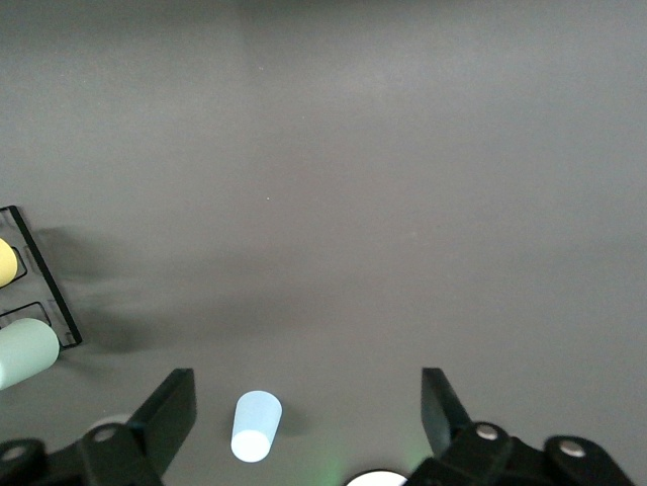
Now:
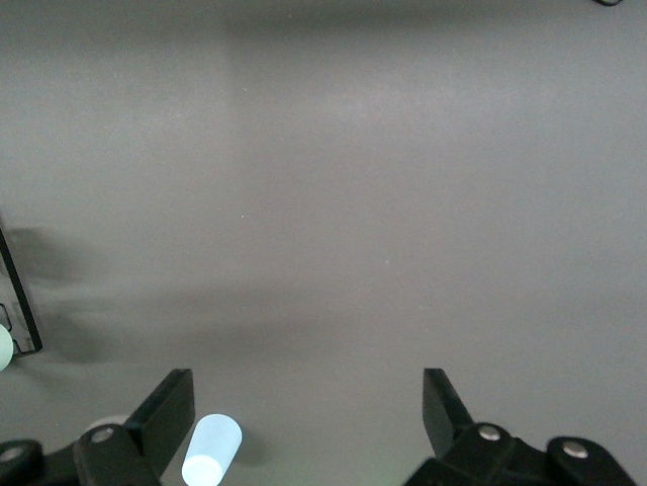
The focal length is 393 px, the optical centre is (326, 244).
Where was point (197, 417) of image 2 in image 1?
[237, 395]
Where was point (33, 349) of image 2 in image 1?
[74, 343]
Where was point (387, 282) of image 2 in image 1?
[414, 254]
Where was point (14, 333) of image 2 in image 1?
[54, 329]
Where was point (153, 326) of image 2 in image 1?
[187, 312]
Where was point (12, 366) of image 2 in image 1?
[58, 360]
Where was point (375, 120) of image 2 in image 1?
[396, 92]
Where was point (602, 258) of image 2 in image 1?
[625, 215]
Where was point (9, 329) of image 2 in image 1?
[50, 325]
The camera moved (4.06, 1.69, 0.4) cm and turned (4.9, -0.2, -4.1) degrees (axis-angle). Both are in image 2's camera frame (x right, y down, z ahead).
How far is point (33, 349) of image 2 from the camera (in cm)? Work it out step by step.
Same point in image 1: (74, 343)
Lens distortion: small
Corrected for the turn = (74, 343) rotated by (-4.9, 0.2, 4.1) degrees = (62, 360)
Shift in x = 62 - 33 = 29 px
Pixels from centre = 62 - 326 = -264 px
Depth = (focal length × move right - pixels from centre × move ahead) / shift = (393 × 4.06 - (-264) × 0.4) / 29 = (1595.58 - (-105.6)) / 29 = 1701.18 / 29 = 58.7 cm
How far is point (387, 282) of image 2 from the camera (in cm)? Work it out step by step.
Same point in image 1: (414, 254)
Lens distortion: small
Corrected for the turn = (414, 254) rotated by (-4.9, 0.2, 4.1) degrees = (414, 294)
Shift in x = 414 - 387 = 27 px
Pixels from centre = 414 - 326 = 88 px
Depth = (focal length × move right - pixels from centre × move ahead) / shift = (393 × 4.06 - 88 × 0.4) / 27 = (1595.58 - 35.2) / 27 = 1560.38 / 27 = 57.8 cm
